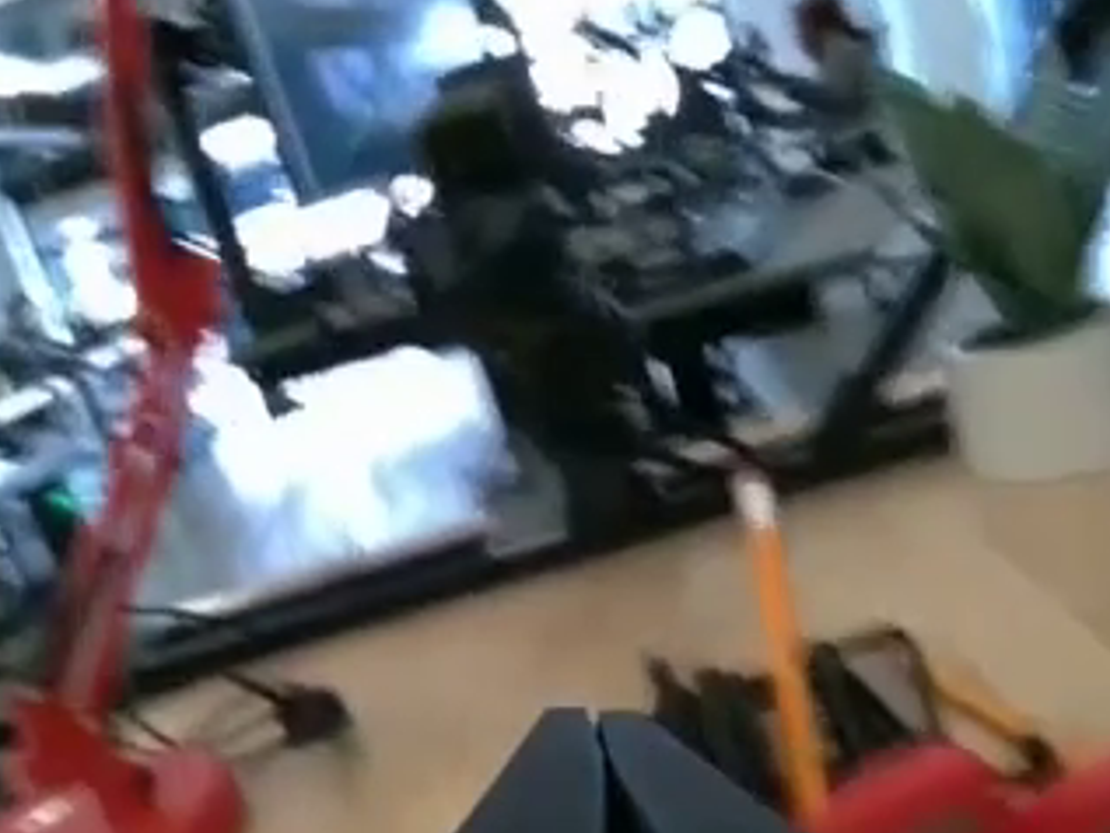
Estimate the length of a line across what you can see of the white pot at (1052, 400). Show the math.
Physical size ≈ 7.3 cm
Edge pixels: (1035, 340), (1072, 475)
Size in the image = √((1072 - 1035)² + (475 - 340)²) = 140 px
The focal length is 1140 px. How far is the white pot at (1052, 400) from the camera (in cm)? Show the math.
Depth = focal length · physical size / size in the image = 1140 · 7.3 / 140 = 59.4 cm
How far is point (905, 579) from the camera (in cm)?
54.4
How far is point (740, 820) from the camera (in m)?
0.08
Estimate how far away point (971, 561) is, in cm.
53.6
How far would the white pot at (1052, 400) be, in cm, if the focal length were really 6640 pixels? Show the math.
Depth = focal length · physical size / size in the image = 6640 · 7.3 / 140 = 346.2 cm
